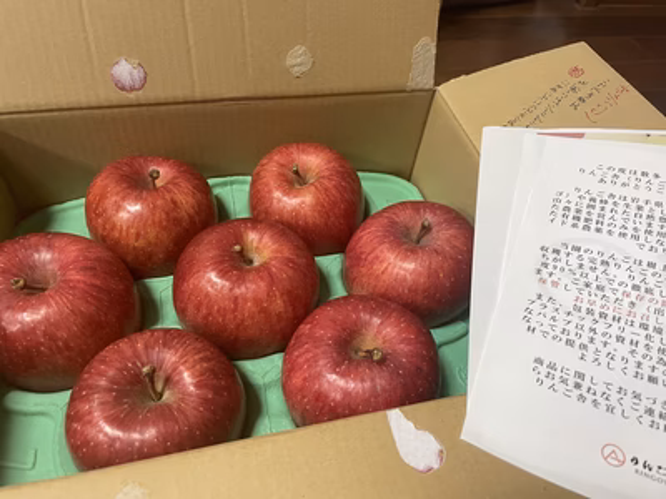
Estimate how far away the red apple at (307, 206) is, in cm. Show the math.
Endpoints: (249, 199), (364, 199)
True size ≈ 8.7 cm
Size in pixels = 364 − 249 = 115 px
Focal length ≈ 500 px
Depth = focal length × true size / size in pixels = 500 × 8.7 / 115 = 37.8 cm
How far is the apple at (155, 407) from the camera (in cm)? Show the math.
Endpoints: (68, 401), (245, 401)
True size ≈ 9.0 cm
Size in pixels = 245 − 68 = 177 px
Depth = focal length × true size / size in pixels = 500 × 9.0 / 177 = 25.4 cm
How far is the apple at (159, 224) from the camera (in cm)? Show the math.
Endpoints: (102, 168), (188, 242)
True size ≈ 7.9 cm
Size in pixels = √((188 − 102)² + (242 − 168)²) = 113 px
Depth = focal length × true size / size in pixels = 500 × 7.9 / 113 = 35.0 cm
